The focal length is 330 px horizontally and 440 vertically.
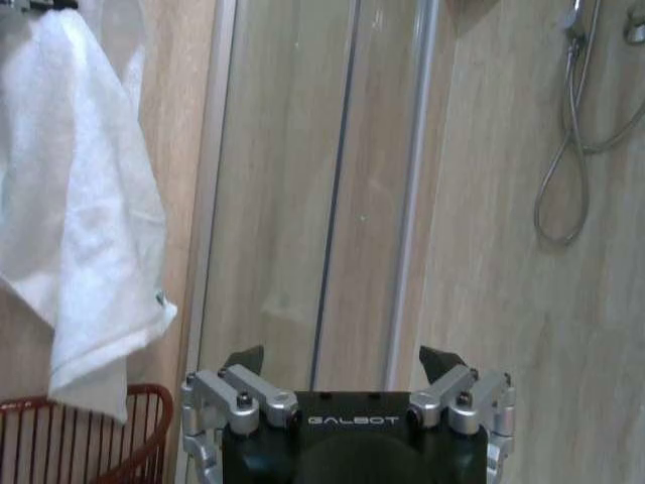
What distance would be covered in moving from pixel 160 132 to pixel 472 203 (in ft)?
3.166

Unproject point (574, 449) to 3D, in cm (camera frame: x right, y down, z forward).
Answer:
(66.5, 40.7, 86.7)

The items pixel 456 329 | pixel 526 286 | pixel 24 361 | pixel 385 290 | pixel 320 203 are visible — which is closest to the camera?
pixel 385 290

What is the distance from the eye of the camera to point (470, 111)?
1.163 metres

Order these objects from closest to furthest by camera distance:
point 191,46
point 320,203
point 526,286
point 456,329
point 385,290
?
point 385,290 → point 320,203 → point 191,46 → point 526,286 → point 456,329

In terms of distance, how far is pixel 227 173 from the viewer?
0.652m

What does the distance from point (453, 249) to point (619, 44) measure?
0.603 meters

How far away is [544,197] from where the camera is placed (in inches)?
38.21

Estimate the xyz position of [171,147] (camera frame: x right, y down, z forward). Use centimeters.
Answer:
(-30.3, -14.4, 64.5)

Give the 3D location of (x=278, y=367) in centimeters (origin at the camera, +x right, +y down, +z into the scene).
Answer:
(-6.5, 12.8, 45.9)

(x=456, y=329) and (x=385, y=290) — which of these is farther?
(x=456, y=329)

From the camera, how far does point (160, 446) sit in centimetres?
56.0

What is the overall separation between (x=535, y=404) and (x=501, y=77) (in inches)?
30.82

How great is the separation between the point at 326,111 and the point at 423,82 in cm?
12.6

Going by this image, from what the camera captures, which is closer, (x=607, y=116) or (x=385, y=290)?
(x=385, y=290)

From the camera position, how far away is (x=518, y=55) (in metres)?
1.059

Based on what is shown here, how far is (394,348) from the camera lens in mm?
363

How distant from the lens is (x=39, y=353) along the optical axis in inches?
21.70

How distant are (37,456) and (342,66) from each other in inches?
27.22

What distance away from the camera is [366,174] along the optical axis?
0.384 m

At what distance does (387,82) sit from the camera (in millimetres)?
376

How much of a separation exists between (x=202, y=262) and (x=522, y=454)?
970mm

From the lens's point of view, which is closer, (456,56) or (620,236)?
(620,236)
